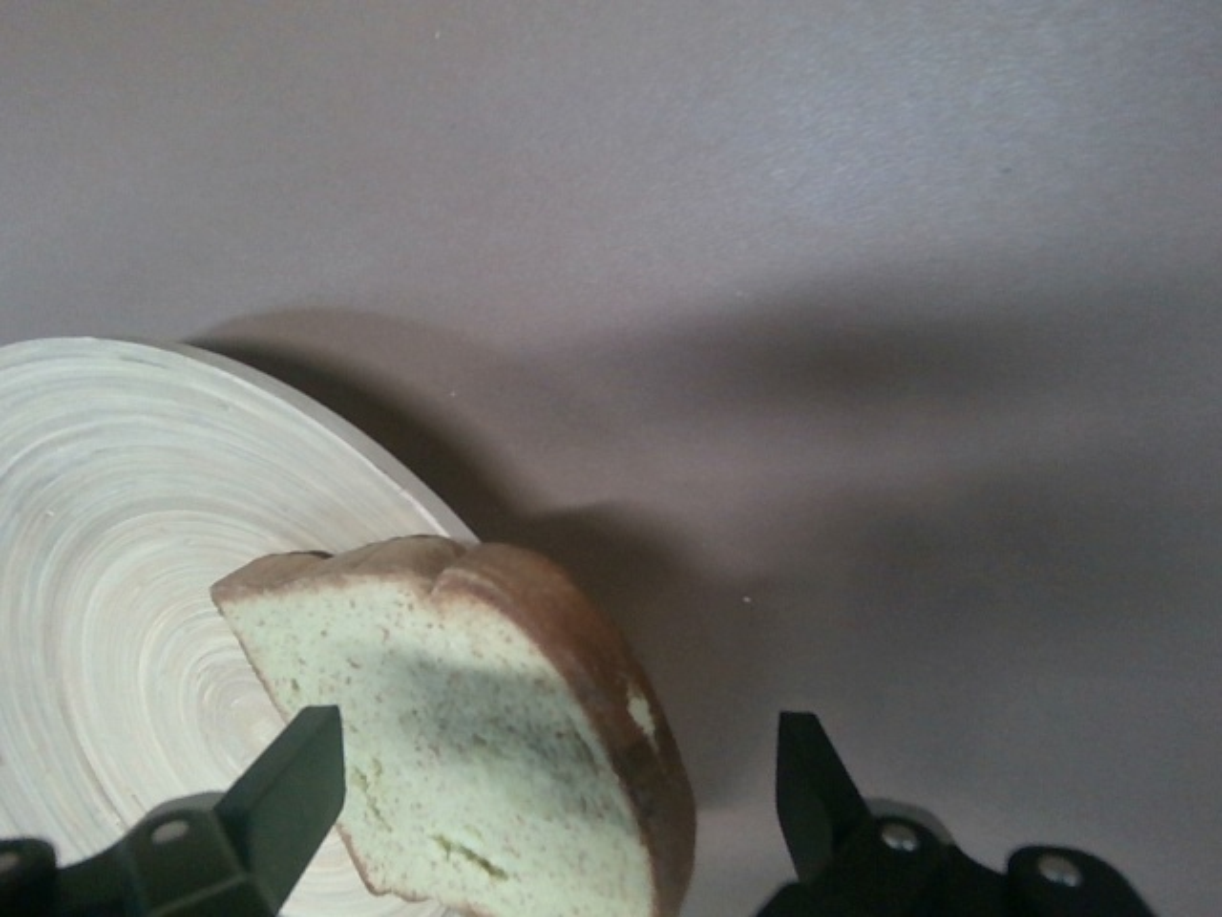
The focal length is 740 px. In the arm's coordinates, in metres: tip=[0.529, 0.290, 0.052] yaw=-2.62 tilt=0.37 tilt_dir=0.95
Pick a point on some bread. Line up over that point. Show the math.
Bread: at (520, 788)
Spot straight below the gripper: (567, 730)
Error right in the picture ~ -0.011 m
Error up in the picture ~ -0.015 m
Picture right, in the arm's axes = (cos(yaw), sin(yaw)) = (cos(-2.62), sin(-2.62)) = (-0.867, -0.498)
Picture up, in the arm's axes = (-sin(yaw), cos(yaw)) = (0.498, -0.867)
Move = error right * picture right + error up * picture up = -0.011 * (-0.867, -0.498) + (-0.015) * (0.498, -0.867) = (0.002, 0.018) m
Goal = tip + move = (0.529, 0.290) + (0.002, 0.018) = (0.531, 0.308) m
Distance to move = sqrt(0.002**2 + 0.018**2) = 0.018 m
Lined up already (within 0.02 m)? 0.018 < 0.02, so yes
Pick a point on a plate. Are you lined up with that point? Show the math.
Plate: at (159, 467)
Spot straight below the gripper: (567, 730)
Error right in the picture ~ -0.152 m
Error up in the picture ~ 0.039 m
Picture right, in the arm's axes = (cos(yaw), sin(yaw)) = (cos(-2.62), sin(-2.62)) = (-0.867, -0.498)
Picture up, in the arm's axes = (-sin(yaw), cos(yaw)) = (0.498, -0.867)
Move = error right * picture right + error up * picture up = -0.152 * (-0.867, -0.498) + 0.039 * (0.498, -0.867) = (0.151, 0.042) m
Goal = tip + move = (0.529, 0.290) + (0.151, 0.042) = (0.680, 0.332) m
Distance to move = sqrt(0.151**2 + 0.042**2) = 0.157 m
Lined up (within 0.02 m)? 0.157 >= 0.02, so no
